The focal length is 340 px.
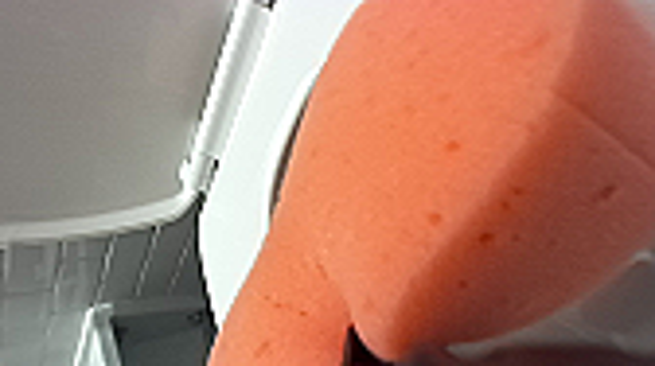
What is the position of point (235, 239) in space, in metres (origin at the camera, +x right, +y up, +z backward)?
(-0.073, -0.047, -0.300)

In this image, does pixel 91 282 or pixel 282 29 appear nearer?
pixel 282 29

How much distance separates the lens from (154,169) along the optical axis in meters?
0.325

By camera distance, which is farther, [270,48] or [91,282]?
[91,282]

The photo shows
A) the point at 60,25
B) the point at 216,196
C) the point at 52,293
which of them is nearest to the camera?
the point at 60,25

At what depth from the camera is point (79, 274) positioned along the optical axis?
2.451ft

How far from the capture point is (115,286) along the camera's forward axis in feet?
2.672

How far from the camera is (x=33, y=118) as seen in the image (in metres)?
0.268

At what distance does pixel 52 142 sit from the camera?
0.926 feet

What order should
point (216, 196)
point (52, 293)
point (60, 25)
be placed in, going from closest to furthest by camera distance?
point (60, 25), point (216, 196), point (52, 293)

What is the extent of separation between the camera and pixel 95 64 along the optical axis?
266 mm

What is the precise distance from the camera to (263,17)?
269 mm

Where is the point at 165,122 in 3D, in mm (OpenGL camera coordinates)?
(-137, 57, -306)

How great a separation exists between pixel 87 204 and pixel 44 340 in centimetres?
71.0

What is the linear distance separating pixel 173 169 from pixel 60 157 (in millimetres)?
90

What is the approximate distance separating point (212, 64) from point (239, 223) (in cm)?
13.9

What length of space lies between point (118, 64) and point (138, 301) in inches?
30.23

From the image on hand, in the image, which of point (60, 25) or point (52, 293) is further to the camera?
point (52, 293)

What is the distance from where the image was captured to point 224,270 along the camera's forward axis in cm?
30.6

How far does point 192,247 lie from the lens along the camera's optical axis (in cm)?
89.7

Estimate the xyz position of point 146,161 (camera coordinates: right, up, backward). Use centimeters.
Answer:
(-16.1, 2.3, -31.8)

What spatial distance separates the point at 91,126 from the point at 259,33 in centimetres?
16.3

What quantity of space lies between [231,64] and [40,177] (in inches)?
7.55
